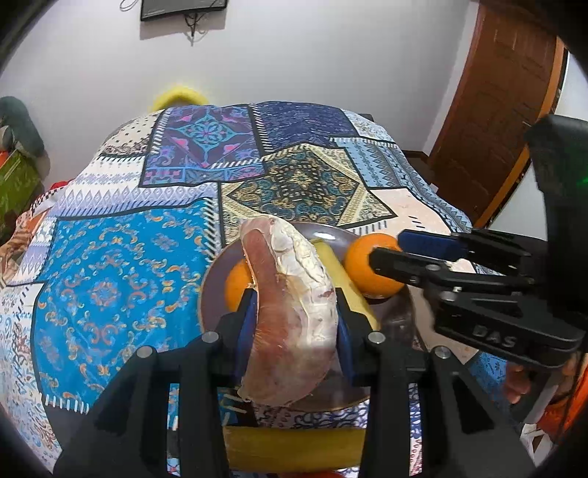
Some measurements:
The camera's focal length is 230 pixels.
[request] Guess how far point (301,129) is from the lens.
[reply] 399 millimetres.
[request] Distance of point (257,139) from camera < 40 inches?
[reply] Yes.
